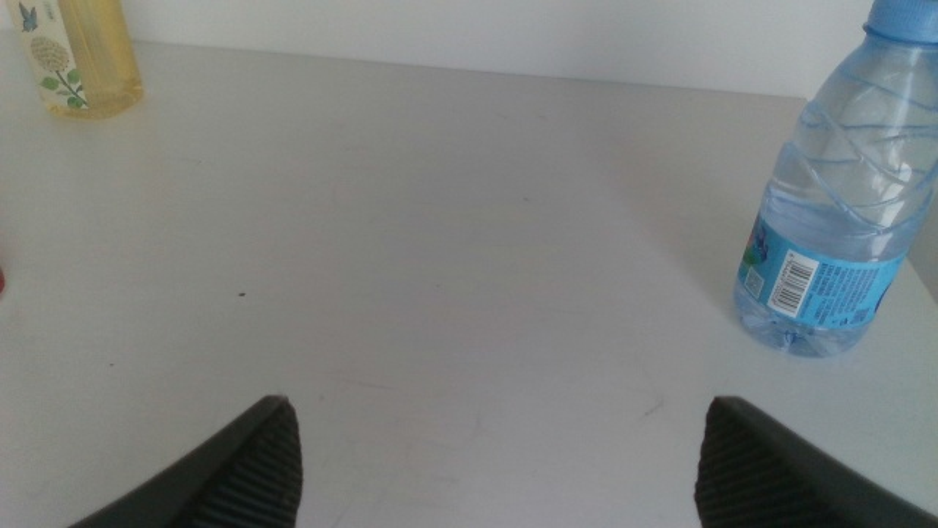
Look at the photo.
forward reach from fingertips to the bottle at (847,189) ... 174 mm
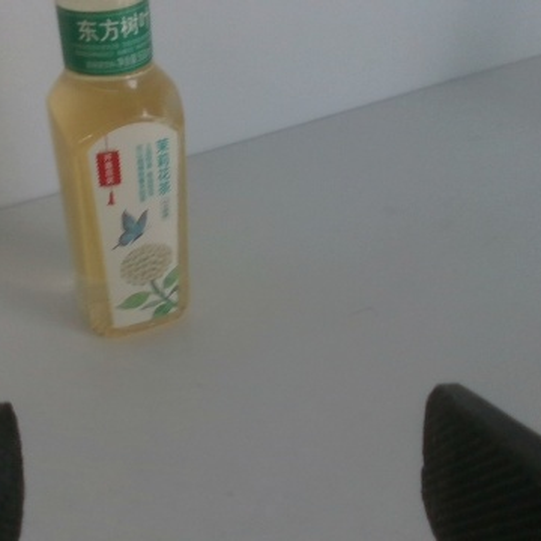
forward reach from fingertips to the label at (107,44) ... 207 mm
